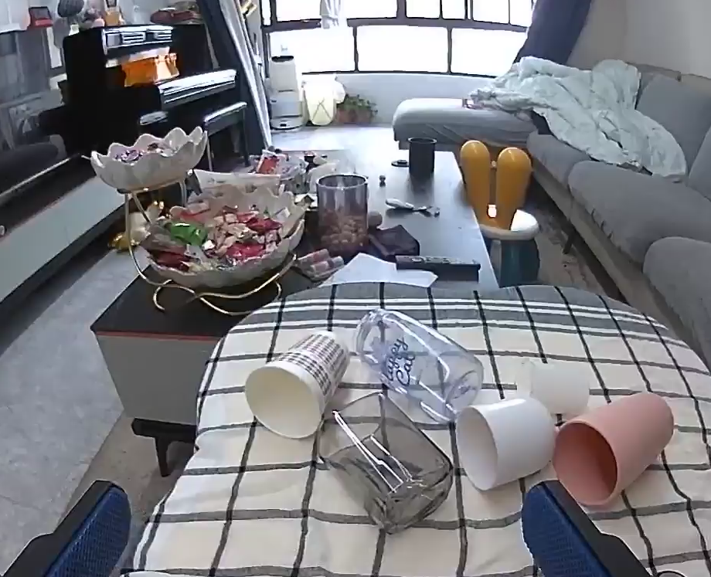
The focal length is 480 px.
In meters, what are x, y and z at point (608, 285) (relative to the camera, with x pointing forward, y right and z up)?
(1.579, 0.933, 0.036)

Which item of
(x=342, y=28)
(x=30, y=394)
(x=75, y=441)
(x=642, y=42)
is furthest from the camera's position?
(x=342, y=28)

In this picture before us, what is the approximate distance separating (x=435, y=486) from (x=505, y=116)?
8.285 ft

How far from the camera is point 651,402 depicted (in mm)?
344

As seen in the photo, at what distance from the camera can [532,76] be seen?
2628 millimetres

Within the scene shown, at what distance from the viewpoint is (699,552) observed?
267 millimetres

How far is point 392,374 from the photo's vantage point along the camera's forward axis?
0.419 m

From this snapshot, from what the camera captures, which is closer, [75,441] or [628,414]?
[628,414]

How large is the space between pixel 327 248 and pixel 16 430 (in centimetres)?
99.8

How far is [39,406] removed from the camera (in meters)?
1.119

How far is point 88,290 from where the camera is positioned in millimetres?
1724

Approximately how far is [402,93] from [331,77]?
722 mm

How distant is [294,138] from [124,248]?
2.309 meters

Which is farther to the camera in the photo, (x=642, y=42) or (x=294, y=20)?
(x=294, y=20)

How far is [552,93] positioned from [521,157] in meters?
1.363

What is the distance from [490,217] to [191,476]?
4.301 ft

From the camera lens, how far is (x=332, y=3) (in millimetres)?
3843

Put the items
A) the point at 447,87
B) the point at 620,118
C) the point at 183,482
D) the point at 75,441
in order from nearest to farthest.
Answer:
the point at 183,482 → the point at 75,441 → the point at 620,118 → the point at 447,87

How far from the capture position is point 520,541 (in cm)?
30.2

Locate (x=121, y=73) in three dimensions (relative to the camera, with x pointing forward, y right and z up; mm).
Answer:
(2110, -1195, 1177)

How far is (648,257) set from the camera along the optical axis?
110.7 cm

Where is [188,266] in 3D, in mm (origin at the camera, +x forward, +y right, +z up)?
(703, -255, 37)

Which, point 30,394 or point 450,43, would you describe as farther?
point 450,43
